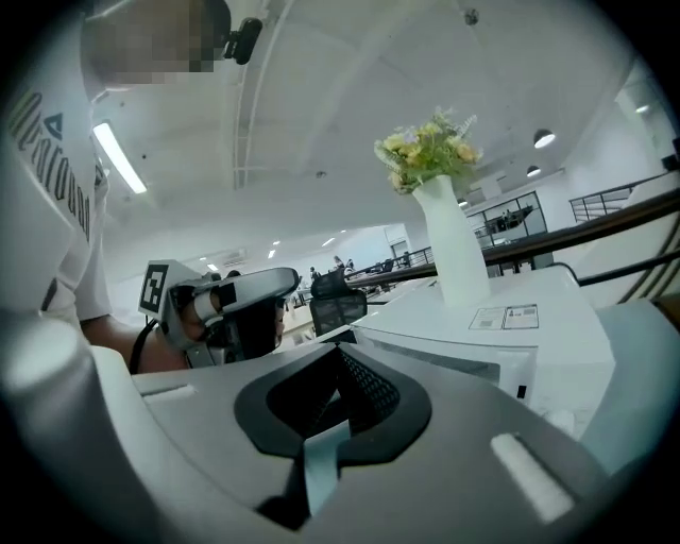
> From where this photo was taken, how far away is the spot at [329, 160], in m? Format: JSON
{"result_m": 2.893}
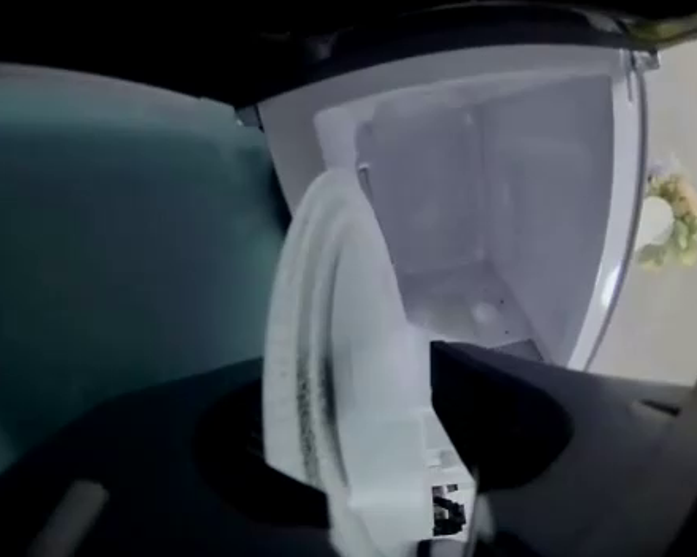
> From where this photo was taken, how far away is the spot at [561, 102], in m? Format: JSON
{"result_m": 0.101}
